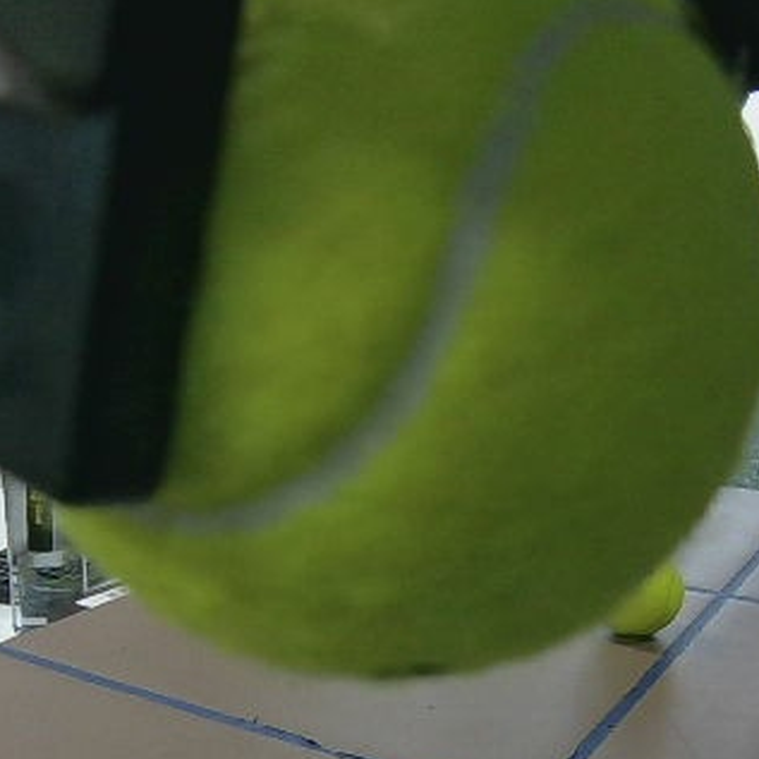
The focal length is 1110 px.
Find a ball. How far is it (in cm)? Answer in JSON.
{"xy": [480, 343], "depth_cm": 10.0}
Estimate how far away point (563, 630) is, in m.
0.120
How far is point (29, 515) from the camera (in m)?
1.003
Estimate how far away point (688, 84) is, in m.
0.105
